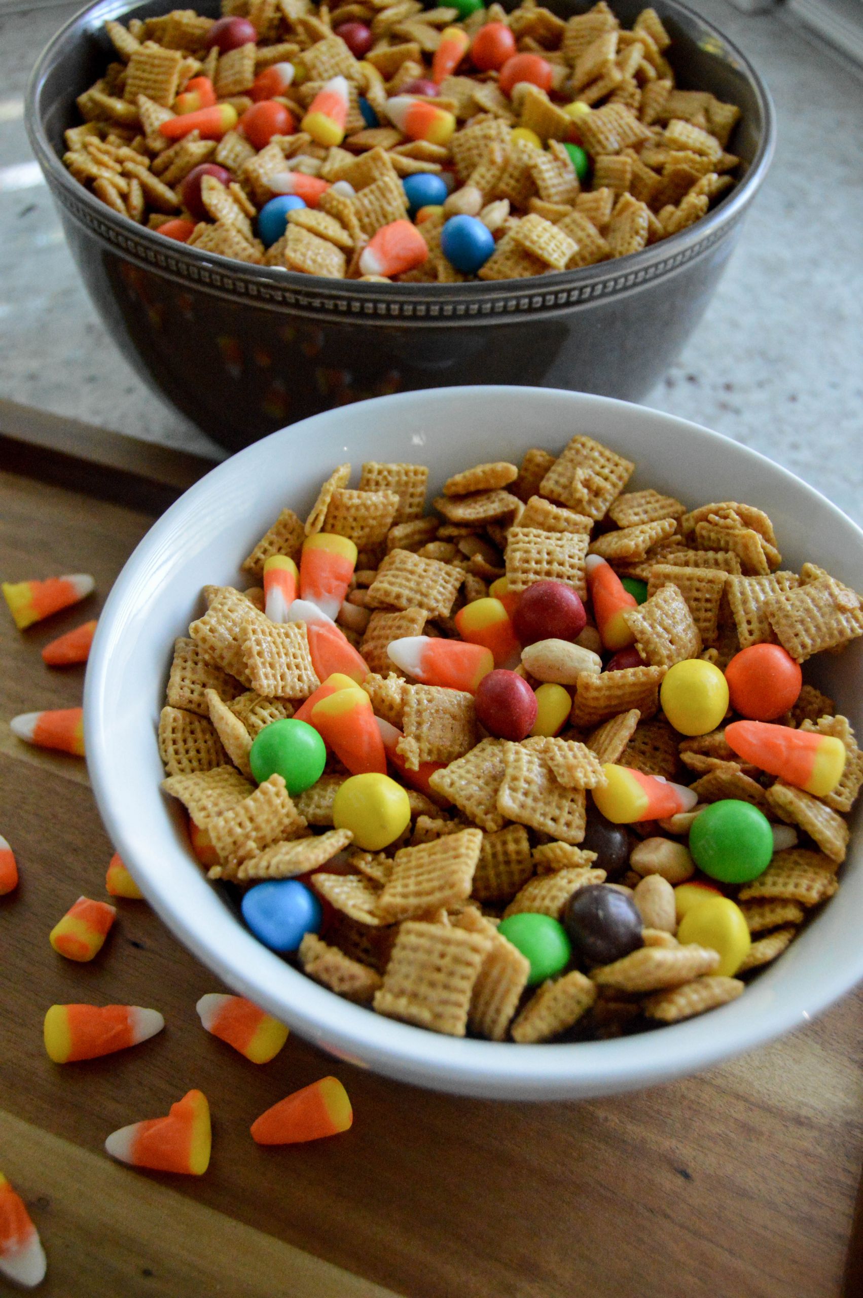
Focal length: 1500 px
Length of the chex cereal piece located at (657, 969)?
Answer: about 1.8 centimetres
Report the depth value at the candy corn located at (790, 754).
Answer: about 24.2 centimetres
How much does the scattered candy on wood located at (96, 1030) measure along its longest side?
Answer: about 2.1 centimetres
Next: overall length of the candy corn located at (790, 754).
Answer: about 2.0 centimetres
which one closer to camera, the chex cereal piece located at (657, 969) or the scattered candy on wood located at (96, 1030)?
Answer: the chex cereal piece
